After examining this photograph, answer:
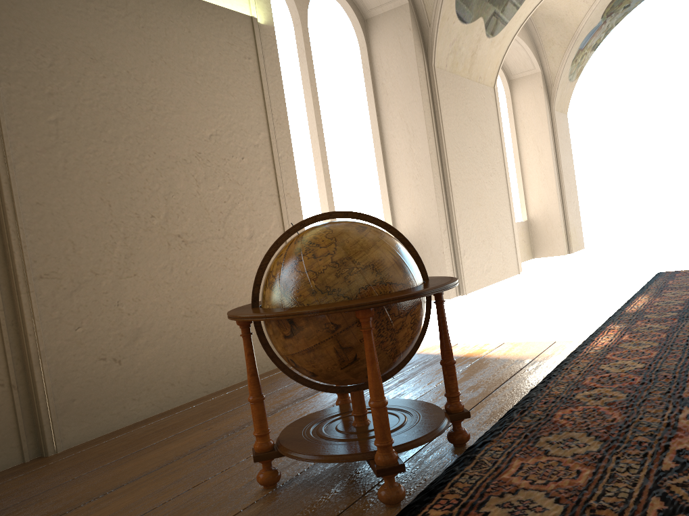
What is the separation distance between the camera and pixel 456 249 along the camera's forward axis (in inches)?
430

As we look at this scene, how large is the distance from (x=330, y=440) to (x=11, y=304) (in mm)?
2806

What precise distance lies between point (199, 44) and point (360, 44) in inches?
213

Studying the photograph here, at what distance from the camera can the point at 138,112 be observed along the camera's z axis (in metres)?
5.49

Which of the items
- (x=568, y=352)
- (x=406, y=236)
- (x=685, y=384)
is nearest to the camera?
(x=685, y=384)

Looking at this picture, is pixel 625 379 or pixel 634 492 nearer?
pixel 634 492

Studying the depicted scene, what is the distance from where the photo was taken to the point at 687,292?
24.6ft

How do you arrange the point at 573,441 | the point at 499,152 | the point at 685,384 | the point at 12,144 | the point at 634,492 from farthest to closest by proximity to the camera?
the point at 499,152, the point at 12,144, the point at 685,384, the point at 573,441, the point at 634,492

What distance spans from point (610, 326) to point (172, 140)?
4727 mm

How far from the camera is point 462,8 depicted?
1104cm

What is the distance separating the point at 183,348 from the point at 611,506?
410cm

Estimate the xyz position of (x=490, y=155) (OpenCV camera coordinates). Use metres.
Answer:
(3.10, -2.17, 12.76)

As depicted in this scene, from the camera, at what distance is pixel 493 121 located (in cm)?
1312

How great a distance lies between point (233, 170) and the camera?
21.0 feet

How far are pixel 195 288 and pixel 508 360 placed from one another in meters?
3.02

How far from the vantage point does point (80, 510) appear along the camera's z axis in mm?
3304

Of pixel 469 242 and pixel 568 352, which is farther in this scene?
pixel 469 242

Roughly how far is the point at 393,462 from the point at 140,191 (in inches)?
145

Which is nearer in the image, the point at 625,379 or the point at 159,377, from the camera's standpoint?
the point at 625,379

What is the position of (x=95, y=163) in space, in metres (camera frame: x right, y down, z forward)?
(-2.10, -0.79, 5.07)

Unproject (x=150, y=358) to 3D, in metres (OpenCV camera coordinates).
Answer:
(-1.72, 0.89, 5.30)

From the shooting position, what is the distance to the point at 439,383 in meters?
4.93

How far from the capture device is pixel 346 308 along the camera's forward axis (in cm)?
271
